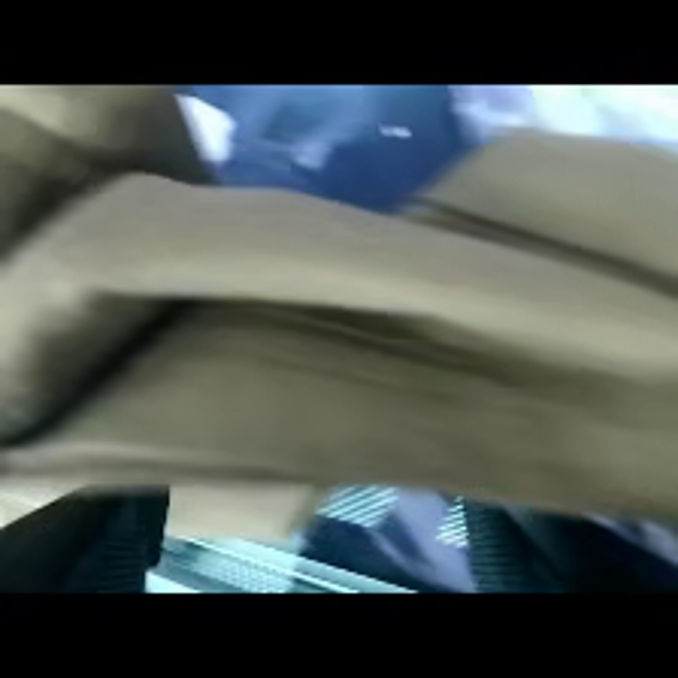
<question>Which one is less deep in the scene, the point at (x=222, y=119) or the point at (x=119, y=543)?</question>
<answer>The point at (x=119, y=543)</answer>
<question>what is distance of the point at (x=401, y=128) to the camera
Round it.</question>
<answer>14 centimetres</answer>
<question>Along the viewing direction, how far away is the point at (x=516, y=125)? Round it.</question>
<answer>13 centimetres</answer>
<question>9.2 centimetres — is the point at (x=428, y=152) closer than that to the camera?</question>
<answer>No</answer>
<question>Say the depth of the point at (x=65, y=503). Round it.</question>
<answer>13 centimetres</answer>
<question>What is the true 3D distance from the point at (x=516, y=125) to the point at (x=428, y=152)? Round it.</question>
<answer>2 centimetres</answer>
